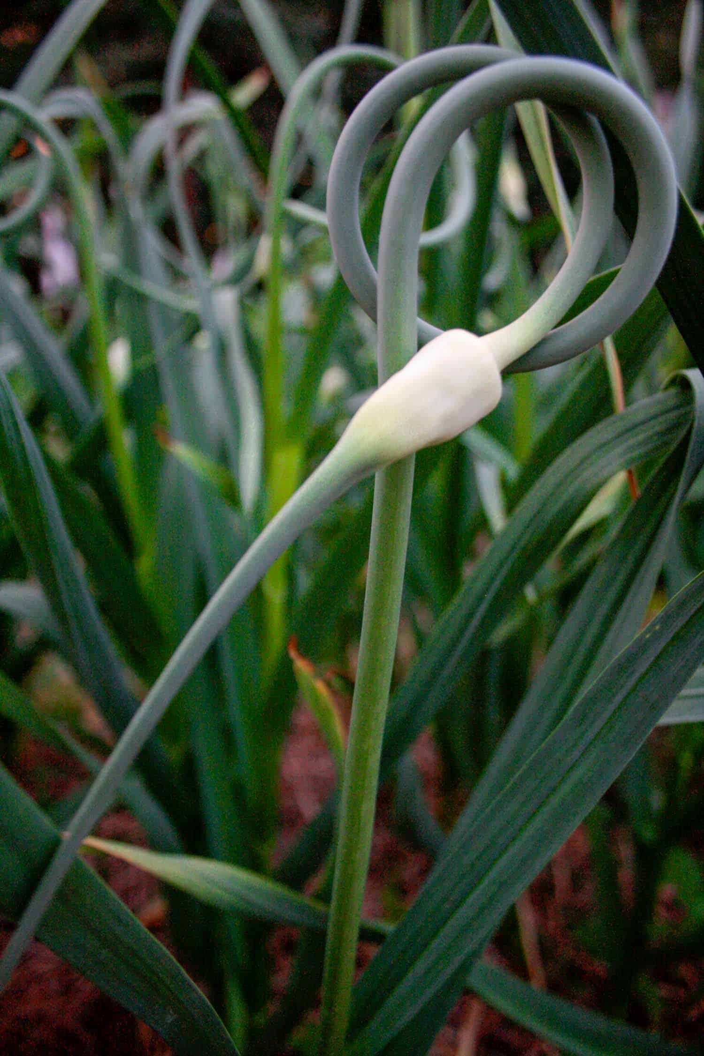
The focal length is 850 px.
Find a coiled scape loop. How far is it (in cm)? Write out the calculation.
Location: (432, 147)
Opposite edges: (327, 188), (676, 201)
Apparent size = sqrt((676 - 327)^2 + (201 - 188)^2) = 349 px
Real size ≈ 8.3 cm
Depth = focal length * real size / apparent size = 850 * 8.3 / 349 = 20.2 cm
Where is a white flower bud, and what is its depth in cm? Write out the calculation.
Location: (426, 401)
Opposite edges: (350, 452), (490, 353)
Apparent size = sqrt((490 - 350)^2 + (452 - 353)^2) = 171 px
Real size ≈ 3.8 cm
Depth = focal length * real size / apparent size = 850 * 3.8 / 171 = 18.9 cm
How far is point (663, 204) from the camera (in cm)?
19.9
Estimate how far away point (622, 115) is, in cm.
19.3
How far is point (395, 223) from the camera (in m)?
0.194
